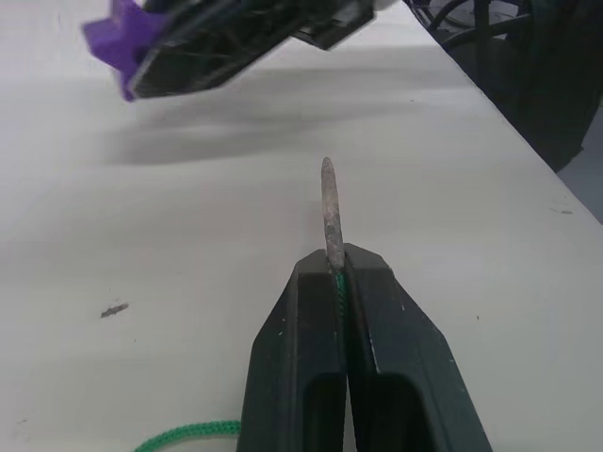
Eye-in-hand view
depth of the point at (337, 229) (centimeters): 10
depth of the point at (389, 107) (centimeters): 19
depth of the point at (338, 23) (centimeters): 14
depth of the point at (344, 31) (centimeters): 15
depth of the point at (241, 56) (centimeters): 13
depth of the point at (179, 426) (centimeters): 9
